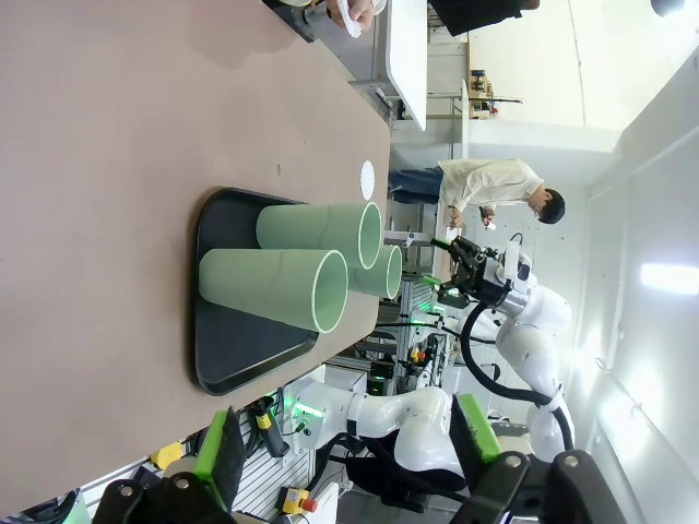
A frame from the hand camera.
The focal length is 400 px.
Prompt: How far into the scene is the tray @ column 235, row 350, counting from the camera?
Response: 521 mm

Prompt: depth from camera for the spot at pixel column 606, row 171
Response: 3662 mm

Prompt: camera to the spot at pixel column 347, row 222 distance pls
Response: 473 mm

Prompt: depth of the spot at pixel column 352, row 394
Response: 1003 mm

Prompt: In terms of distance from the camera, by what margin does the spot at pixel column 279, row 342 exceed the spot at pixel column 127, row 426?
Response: 285 mm

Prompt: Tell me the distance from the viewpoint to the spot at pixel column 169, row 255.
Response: 396 mm

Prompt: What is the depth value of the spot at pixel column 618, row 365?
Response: 3150 mm

